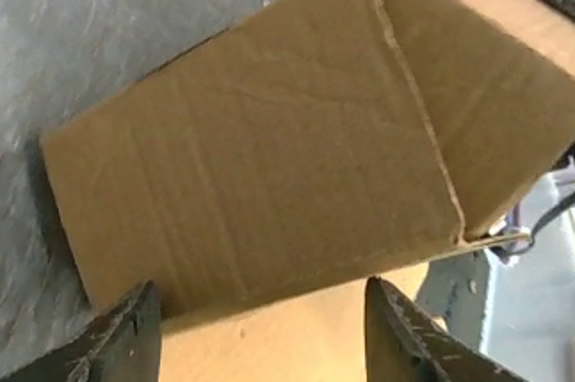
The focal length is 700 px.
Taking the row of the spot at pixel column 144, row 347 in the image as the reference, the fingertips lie above it.
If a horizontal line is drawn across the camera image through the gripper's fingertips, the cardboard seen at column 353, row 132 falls above it.
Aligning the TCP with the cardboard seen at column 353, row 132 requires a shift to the right.
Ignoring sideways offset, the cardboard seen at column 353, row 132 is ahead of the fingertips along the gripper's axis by 0.4 in.
